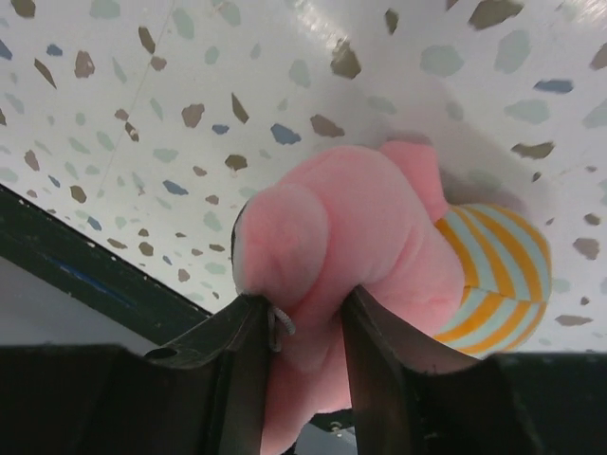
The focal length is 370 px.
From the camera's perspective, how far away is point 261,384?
91mm

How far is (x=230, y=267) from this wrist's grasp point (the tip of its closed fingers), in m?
0.188

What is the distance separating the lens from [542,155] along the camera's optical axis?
197 mm

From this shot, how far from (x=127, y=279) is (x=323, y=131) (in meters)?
0.267

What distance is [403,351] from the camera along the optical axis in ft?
0.236

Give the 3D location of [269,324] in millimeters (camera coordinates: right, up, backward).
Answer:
(-12, -26, -107)

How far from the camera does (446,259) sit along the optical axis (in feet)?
0.558

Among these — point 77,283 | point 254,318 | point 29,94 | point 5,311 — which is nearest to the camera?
point 254,318

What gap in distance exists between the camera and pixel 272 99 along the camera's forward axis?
0.696ft

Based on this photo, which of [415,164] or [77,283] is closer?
[415,164]

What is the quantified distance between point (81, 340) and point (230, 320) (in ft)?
1.651

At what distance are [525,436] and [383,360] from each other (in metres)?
0.035

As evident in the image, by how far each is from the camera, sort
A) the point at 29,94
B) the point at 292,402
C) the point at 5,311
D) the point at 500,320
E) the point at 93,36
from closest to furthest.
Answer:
the point at 292,402, the point at 500,320, the point at 93,36, the point at 29,94, the point at 5,311

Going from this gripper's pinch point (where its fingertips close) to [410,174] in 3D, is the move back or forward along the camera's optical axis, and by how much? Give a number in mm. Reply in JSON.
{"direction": "forward", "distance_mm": 39}

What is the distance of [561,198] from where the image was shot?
0.689ft

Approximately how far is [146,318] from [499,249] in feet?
1.204

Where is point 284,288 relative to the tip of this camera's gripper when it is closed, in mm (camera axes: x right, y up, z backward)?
(-7, 0, 28)

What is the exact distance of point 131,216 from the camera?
311mm

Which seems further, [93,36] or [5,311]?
[5,311]

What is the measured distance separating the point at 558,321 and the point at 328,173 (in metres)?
0.238

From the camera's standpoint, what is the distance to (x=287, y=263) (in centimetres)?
12.0

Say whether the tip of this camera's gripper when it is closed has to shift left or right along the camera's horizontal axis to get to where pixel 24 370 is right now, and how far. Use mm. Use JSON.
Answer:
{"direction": "left", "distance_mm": 24}

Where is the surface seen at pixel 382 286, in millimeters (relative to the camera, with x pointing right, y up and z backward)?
(28, -21, -148)

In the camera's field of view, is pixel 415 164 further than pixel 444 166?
No

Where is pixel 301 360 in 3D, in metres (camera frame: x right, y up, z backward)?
(-0.003, -0.044, -0.129)

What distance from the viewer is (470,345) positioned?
191mm
